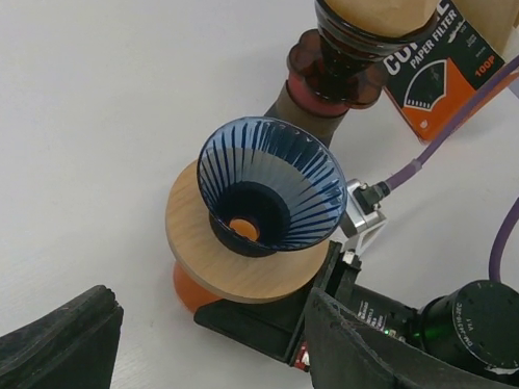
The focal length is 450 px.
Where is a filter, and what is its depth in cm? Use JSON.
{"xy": [271, 184], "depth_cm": 29.7}
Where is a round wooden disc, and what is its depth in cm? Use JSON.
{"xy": [247, 280], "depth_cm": 30.0}
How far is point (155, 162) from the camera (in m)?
0.492
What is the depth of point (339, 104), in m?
0.408
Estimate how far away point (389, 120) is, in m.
0.599
